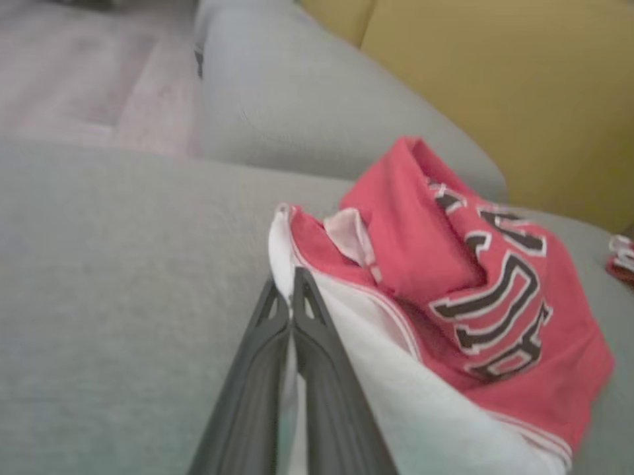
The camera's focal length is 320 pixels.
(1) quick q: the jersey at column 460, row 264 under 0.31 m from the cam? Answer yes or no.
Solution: yes
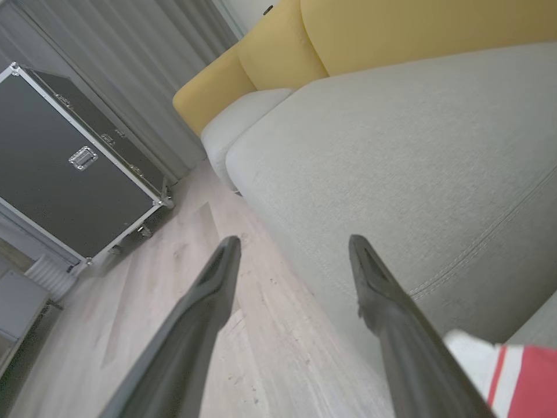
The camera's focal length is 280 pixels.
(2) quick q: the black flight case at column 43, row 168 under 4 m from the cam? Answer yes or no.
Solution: yes
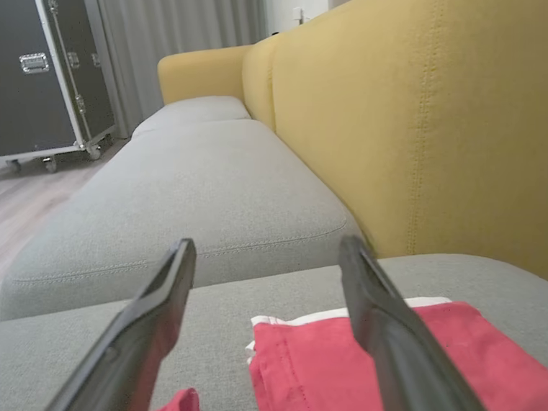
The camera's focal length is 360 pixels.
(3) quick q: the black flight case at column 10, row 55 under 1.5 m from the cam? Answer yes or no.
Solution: no
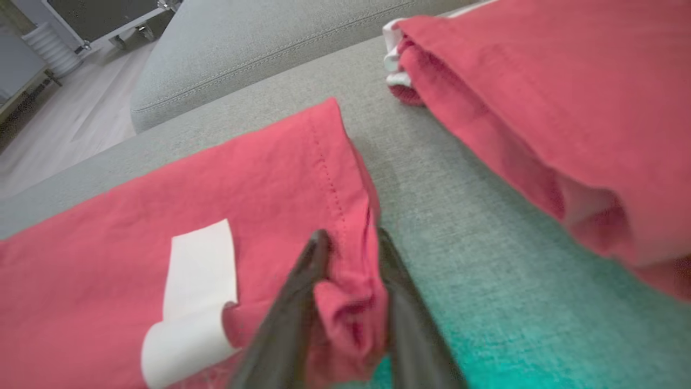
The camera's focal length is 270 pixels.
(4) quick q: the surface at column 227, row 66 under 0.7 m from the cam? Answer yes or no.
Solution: yes
